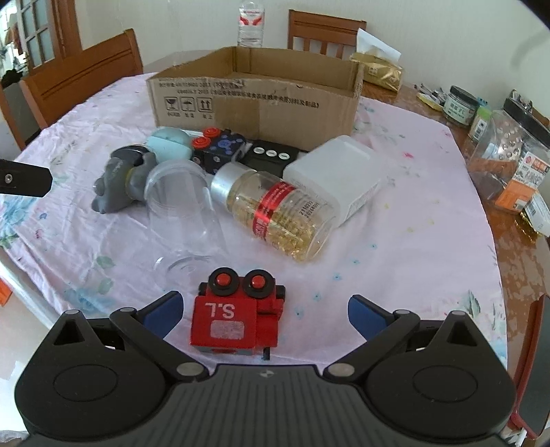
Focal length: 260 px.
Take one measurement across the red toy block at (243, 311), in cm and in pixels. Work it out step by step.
Actual span ≈ 5.0 cm
Endpoints: (193, 305), (281, 316)
Span in pixels = sqrt((281 - 193)^2 + (316 - 305)^2) = 89 px
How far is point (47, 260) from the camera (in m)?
0.17
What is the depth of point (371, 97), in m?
0.42
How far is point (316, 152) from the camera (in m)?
0.21
